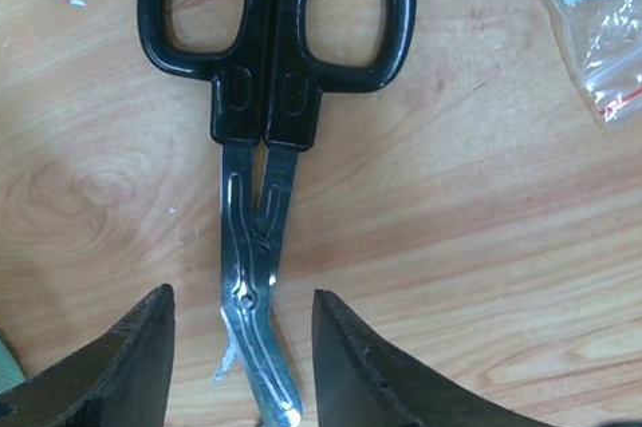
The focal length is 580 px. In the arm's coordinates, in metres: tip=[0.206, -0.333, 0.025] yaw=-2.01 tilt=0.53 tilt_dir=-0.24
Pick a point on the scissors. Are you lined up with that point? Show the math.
Scissors: pixel (271, 80)
Spot straight below the gripper: (246, 285)
Gap right in the picture ≈ 0.005 m
Gap up in the picture ≈ 0.054 m
Picture right, in the arm's axes = (cos(yaw), sin(yaw)) = (cos(-2.01), sin(-2.01)) = (-0.425, -0.905)
Picture up, in the arm's axes = (-sin(yaw), cos(yaw)) = (0.905, -0.425)
Move = gap right · picture right + gap up · picture up = 0.005 · (-0.425, -0.905) + 0.054 · (0.905, -0.425) = (0.047, -0.027) m
Goal = tip + move = (0.206, -0.333) + (0.047, -0.027) = (0.253, -0.360) m
Distance to move = √(0.047² + (-0.027)²) = 0.054 m
Lined up (within 0.02 m)? 0.054 ≥ 0.02, so no
